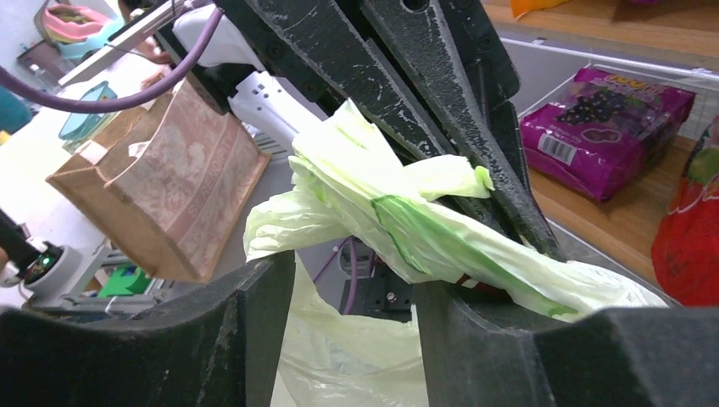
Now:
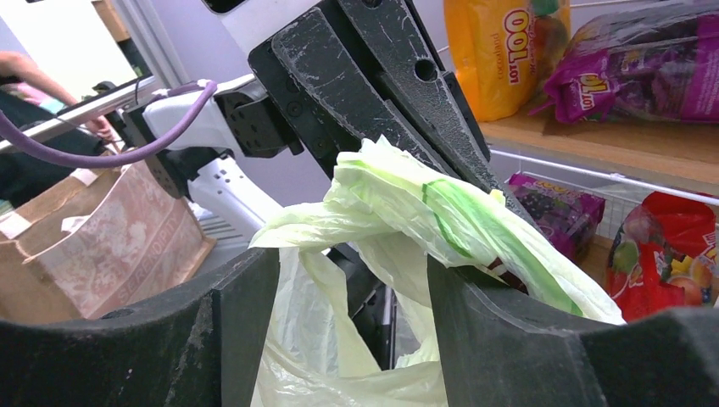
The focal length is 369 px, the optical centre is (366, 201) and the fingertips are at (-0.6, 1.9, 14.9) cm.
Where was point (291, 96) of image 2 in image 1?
[268, 36]
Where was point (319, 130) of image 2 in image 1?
[306, 72]
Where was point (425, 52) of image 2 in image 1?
out of view
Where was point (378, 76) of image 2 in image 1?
[358, 8]
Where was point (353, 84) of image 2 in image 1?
[328, 21]
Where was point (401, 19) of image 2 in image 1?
out of view
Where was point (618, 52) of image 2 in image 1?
out of view
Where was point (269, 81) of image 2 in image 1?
[239, 20]
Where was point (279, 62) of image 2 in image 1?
[243, 0]
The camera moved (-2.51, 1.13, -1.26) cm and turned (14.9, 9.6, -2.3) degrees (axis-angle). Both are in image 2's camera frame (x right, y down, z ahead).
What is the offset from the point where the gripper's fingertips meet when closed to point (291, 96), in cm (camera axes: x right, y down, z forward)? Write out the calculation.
Same point in image 1: (268, 36)
Lens distortion: small
With the camera's turn undone = (268, 36) rotated by (-14.9, -9.6, 2.3) degrees = (214, 131)
Disparity in x = 214 - 291 = -77 px
Pixels from centre = 214 - 366 = -152 px
Depth = (focal length * move right - pixels from centre * move ahead) / disparity = (369 * (-2.51) - (-152) * (-1.26)) / (-77) = (-926.19 - 191.52) / (-77) = -1117.71 / (-77) = 14.5 cm
Right of the camera = (x - centre x) * depth / focal length = (291 - 366) * 14.5 / 369 = -2.9 cm
Down from the camera = (y - centre y) * depth / focal length = (96 - 201) * 14.5 / 369 = -4.1 cm
Offset = (right, down, depth) - fingertips = (-2.9, -4.1, 14.5) - (-0.6, 1.9, 14.9) = (-2.3, -6.0, -0.4) cm
Would closing now pinch that exact spot? no
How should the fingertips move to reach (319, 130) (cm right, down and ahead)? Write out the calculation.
Same point in image 1: (306, 72)
Lens distortion: small
With the camera's turn undone = (306, 72) rotated by (-14.9, -9.6, 2.3) degrees = (248, 167)
Disparity in x = 248 - 319 = -71 px
Pixels from centre = 248 - 366 = -118 px
Depth = (focal length * move right - pixels from centre * move ahead) / disparity = (369 * (-2.51) - (-118) * (-1.26)) / (-71) = (-926.19 - 148.68) / (-71) = -1074.87 / (-71) = 15.1 cm
Right of the camera = (x - centre x) * depth / focal length = (319 - 366) * 15.1 / 369 = -1.9 cm
Down from the camera = (y - centre y) * depth / focal length = (130 - 201) * 15.1 / 369 = -2.9 cm
Offset = (right, down, depth) - fingertips = (-1.9, -2.9, 15.1) - (-0.6, 1.9, 14.9) = (-1.3, -4.8, 0.2) cm
Would closing now pinch that exact spot? no
